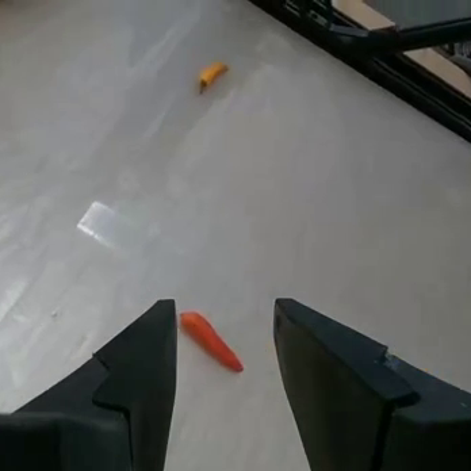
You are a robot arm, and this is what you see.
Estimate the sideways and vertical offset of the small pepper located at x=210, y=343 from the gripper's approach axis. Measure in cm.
Right 0.9 centimetres, then down 11.2 centimetres
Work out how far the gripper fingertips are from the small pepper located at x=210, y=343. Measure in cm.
Approximately 20.4 centimetres
